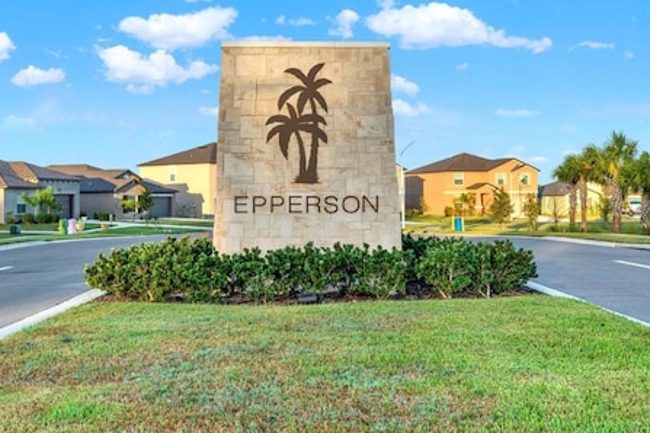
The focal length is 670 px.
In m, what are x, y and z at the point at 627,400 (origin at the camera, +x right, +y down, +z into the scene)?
(2.50, 1.52, 5.66)

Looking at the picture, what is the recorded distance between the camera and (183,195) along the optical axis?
73.0 meters

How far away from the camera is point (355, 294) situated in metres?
12.3

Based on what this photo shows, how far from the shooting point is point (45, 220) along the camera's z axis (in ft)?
184

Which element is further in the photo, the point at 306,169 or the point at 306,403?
the point at 306,169

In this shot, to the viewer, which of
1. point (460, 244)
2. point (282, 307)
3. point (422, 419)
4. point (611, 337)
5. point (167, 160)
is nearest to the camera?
point (422, 419)

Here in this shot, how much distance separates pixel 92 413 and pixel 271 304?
20.9 ft

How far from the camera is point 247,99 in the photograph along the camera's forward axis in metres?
14.4

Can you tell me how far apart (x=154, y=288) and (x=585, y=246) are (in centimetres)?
2304

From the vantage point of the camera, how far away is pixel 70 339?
8.31m

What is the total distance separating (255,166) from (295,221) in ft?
4.82

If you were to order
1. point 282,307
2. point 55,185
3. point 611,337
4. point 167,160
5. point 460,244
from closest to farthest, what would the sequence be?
point 611,337, point 282,307, point 460,244, point 55,185, point 167,160

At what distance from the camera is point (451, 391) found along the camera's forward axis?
5.81m

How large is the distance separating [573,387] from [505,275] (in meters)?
6.77

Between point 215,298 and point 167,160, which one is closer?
point 215,298

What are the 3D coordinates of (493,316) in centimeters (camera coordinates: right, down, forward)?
(239, 141, 964)

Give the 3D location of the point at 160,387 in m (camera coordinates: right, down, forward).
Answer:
(-1.46, 1.51, 5.96)

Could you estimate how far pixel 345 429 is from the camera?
192 inches

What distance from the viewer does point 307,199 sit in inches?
562

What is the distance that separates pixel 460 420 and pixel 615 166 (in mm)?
46447

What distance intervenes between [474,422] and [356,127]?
10.0 m

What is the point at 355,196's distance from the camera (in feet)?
47.1

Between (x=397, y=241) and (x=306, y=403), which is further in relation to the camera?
(x=397, y=241)
